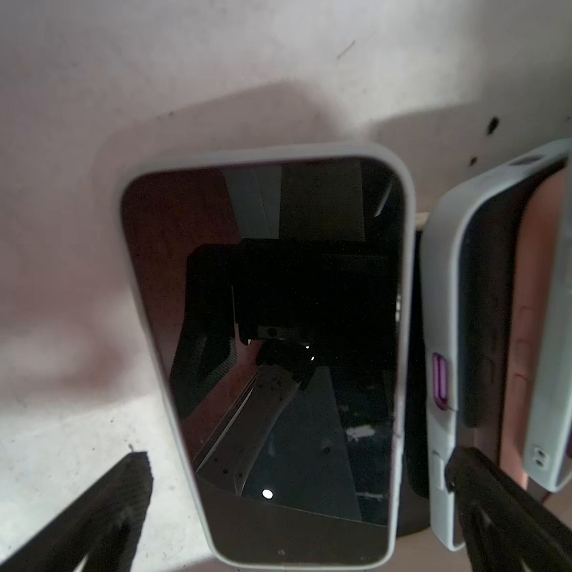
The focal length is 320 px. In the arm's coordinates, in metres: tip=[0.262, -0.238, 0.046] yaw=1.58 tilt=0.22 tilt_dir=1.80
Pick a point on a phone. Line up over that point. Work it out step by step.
Phone: pixel (472, 225)
Spot straight below the gripper: (285, 390)
Gap right in the picture ≈ 0.045 m
Gap up in the picture ≈ 0.065 m
Picture right, in the arm's axes = (cos(yaw), sin(yaw)) = (cos(1.58), sin(1.58)) = (-0.009, 1.000)
Picture up, in the arm's axes = (-sin(yaw), cos(yaw)) = (-1.000, -0.009)
Move = gap right × picture right + gap up × picture up = 0.045 × (-0.009, 1.000) + 0.065 × (-1.000, -0.009) = (-0.065, 0.044) m
Target = tip + move = (0.262, -0.238) + (-0.065, 0.044) = (0.197, -0.194) m
Length of the move = √((-0.065)² + 0.044²) = 0.078 m
Already lined up (within 0.02 m)? 0.078 ≥ 0.02, so no
